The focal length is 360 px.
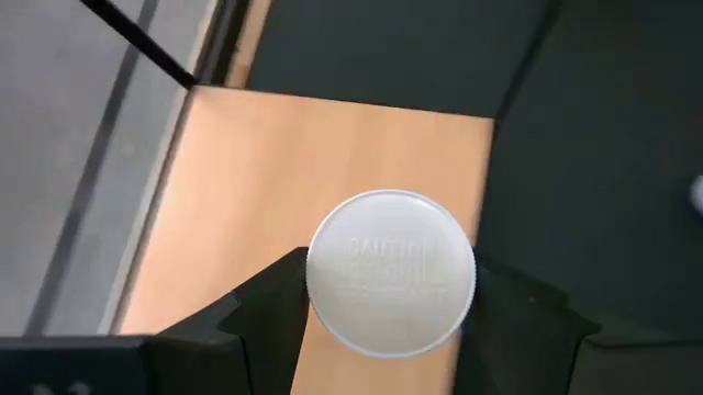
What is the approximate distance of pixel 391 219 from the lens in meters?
0.097

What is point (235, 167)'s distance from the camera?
0.227m

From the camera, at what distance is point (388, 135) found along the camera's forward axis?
21.0cm

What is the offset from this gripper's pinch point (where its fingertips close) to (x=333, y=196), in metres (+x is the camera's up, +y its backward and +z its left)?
(0.021, -0.099, 0.023)

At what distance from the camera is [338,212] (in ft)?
0.325

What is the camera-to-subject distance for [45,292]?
131.1 centimetres

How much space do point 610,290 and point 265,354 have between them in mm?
223

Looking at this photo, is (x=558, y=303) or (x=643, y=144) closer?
(x=558, y=303)

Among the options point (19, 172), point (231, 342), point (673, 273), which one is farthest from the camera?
point (19, 172)

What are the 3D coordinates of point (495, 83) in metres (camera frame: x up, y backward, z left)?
(0.082, -0.249, -0.099)

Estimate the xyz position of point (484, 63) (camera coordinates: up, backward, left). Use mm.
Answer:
(99, -254, -94)

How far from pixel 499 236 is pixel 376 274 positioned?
0.161 m

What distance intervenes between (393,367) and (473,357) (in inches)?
2.58

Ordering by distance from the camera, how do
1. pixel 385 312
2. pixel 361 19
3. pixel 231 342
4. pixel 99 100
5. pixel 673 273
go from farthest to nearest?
pixel 99 100 > pixel 361 19 > pixel 673 273 > pixel 385 312 > pixel 231 342

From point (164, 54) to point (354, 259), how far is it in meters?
0.198

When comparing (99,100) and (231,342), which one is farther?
(99,100)

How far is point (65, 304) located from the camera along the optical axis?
50.58 inches

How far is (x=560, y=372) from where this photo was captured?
6.2 cm

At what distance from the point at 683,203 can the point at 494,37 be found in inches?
6.29

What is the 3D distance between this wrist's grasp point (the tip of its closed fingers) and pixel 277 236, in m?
0.115

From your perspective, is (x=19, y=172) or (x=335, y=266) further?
(x=19, y=172)

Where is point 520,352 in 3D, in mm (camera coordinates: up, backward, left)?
(-32, -74, -35)

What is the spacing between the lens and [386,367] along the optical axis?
0.604 ft

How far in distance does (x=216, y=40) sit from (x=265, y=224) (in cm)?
17.4

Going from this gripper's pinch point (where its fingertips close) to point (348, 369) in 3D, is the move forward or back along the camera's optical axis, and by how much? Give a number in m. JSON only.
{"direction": "forward", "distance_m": 0.077}

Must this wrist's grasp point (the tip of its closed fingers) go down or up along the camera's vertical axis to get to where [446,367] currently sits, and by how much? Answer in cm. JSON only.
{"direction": "down", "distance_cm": 6.5}

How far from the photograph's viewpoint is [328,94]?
0.275 metres
